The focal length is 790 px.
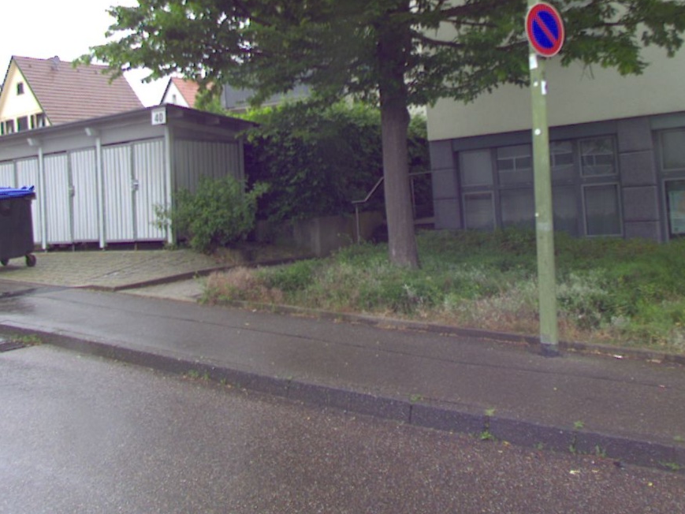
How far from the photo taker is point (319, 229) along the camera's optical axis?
1346 cm

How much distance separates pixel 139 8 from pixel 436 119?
5766 millimetres

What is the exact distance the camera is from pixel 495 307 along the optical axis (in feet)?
24.1

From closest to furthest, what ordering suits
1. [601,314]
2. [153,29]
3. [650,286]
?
[601,314], [650,286], [153,29]

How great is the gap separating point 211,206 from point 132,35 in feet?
9.76

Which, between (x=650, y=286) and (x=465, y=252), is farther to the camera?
(x=465, y=252)

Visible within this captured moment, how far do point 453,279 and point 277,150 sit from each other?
624cm

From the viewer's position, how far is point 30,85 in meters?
51.4

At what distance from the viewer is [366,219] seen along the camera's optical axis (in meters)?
14.7

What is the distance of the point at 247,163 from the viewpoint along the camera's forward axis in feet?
48.1

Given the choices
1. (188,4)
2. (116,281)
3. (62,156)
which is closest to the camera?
(188,4)

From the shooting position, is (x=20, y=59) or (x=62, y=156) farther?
(x=20, y=59)

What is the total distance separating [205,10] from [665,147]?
23.4 feet

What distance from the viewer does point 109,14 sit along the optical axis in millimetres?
9217

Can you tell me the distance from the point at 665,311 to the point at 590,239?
5.77 m

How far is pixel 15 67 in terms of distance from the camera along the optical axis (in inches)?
2057

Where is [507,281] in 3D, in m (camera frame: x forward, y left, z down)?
(8.55, -1.72, 0.23)

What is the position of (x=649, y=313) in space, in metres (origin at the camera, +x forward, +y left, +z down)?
(6.97, -2.57, 0.45)

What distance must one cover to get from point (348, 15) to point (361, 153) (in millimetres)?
7145

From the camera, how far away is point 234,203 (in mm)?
11984

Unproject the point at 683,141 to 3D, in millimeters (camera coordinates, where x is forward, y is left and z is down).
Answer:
(11706, -4900, -1644)

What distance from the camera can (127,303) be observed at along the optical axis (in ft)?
30.1

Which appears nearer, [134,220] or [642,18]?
[642,18]
